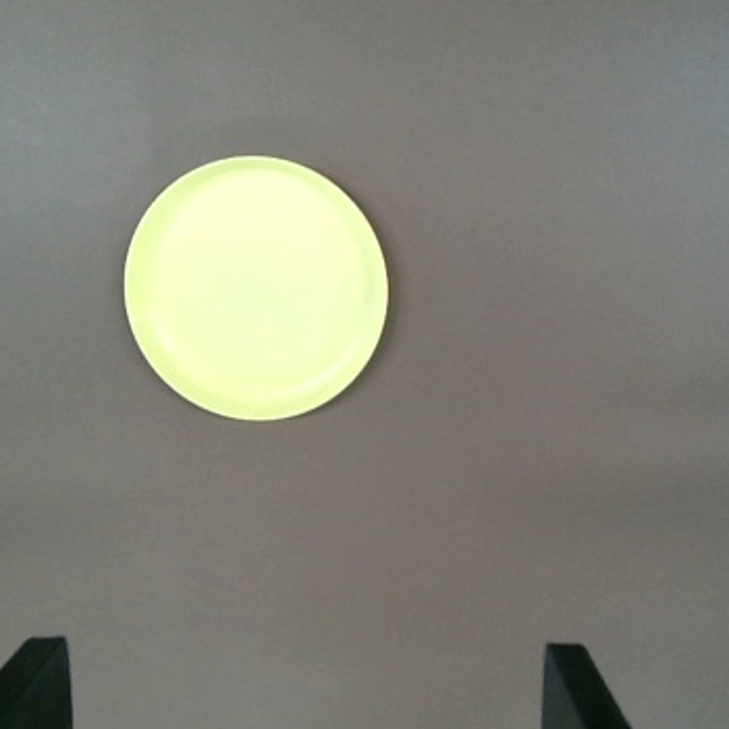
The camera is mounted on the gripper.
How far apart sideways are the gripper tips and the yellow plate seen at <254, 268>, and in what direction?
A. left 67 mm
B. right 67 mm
A.
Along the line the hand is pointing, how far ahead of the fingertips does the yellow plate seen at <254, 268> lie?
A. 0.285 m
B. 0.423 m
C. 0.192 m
B.
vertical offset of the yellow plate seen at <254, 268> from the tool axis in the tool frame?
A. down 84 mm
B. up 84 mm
B.
